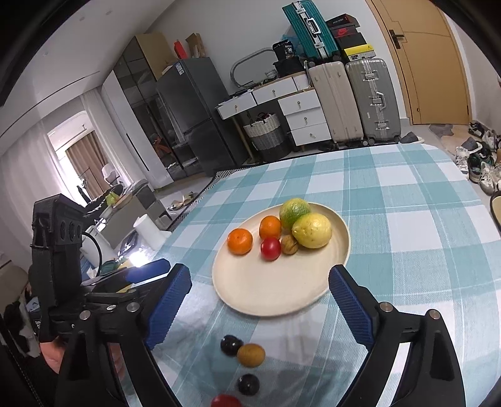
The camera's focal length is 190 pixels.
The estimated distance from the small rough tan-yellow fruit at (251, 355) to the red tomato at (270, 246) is 136 mm.
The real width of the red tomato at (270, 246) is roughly 26 mm.
